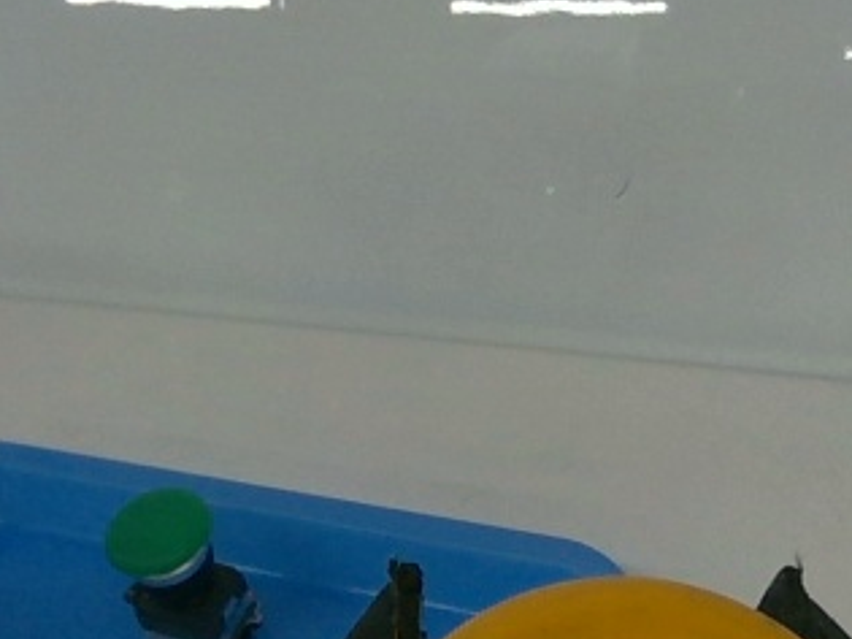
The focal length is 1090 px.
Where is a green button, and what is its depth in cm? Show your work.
Position in the image: (158, 534)
Endpoints: (109, 533), (209, 533)
Size in the image = 209 − 109 = 100 px
True size ≈ 3.6 cm
Distance = focal length × true size ÷ size in the image = 1090 × 3.6 ÷ 100 = 39.2 cm
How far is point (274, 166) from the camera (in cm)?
56.6
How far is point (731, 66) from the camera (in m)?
0.493
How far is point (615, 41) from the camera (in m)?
0.501
